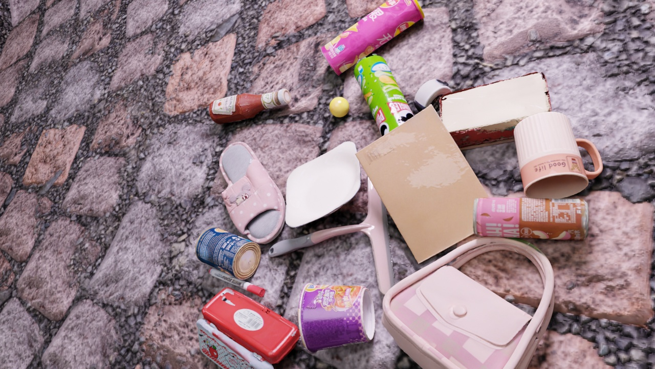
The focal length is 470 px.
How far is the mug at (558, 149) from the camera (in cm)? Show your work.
Edge pixels: (517, 157), (601, 157)
True span ≈ 12.2 cm
Apparent span = 601 − 517 = 84 px
Depth = focal length × true span / apparent span = 470 × 12.2 / 84 = 68.3 cm
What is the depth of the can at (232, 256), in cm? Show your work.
Edge pixels: (198, 238), (258, 266)
True span ≈ 12.9 cm
Apparent span = √((258 − 198)² + (266 − 238)²) = 66 px
Depth = focal length × true span / apparent span = 470 × 12.9 / 66 = 91.9 cm
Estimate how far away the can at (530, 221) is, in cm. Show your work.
Edge pixels: (473, 217), (588, 220)
True span ≈ 16.4 cm
Apparent span = √((588 − 473)² + (220 − 217)²) = 115 px
Depth = focal length × true span / apparent span = 470 × 16.4 / 115 = 67.0 cm
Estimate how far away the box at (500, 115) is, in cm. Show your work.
Edge pixels: (441, 121), (549, 95)
True span ≈ 18.0 cm
Apparent span = √((549 − 441)² + (121 − 95)²) = 111 px
Depth = focal length × true span / apparent span = 470 × 18.0 / 111 = 76.2 cm
